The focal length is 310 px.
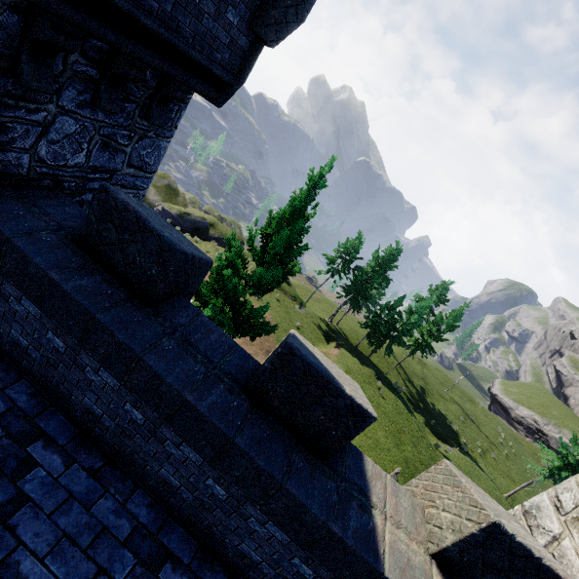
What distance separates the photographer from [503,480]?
38.5 m

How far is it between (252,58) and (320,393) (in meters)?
5.81

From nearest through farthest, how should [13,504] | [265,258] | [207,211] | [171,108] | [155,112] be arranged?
1. [13,504]
2. [155,112]
3. [171,108]
4. [265,258]
5. [207,211]

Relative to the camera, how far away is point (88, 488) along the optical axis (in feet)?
12.5

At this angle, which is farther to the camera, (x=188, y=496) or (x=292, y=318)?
(x=292, y=318)

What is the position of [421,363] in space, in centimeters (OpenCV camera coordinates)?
(2263, 1252, 5359)

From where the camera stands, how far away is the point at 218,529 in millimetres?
3938

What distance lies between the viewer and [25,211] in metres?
4.09

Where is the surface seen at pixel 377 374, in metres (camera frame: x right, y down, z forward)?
(9.69, 9.30, 34.42)

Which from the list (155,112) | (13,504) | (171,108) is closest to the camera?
(13,504)

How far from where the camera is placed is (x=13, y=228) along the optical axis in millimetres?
3758

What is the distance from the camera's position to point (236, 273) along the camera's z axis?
1015 centimetres

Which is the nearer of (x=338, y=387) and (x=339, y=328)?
(x=338, y=387)

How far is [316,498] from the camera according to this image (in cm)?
351

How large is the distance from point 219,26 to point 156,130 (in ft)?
6.77

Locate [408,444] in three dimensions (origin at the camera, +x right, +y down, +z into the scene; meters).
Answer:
(10.30, 13.35, 27.18)

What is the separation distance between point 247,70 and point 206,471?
646cm

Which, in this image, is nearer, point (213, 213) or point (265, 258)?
point (265, 258)

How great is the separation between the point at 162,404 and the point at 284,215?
8.03m

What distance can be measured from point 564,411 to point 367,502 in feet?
261

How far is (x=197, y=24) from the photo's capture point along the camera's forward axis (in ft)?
14.0

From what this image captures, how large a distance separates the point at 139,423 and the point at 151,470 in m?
0.68

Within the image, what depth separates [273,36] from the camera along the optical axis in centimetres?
524
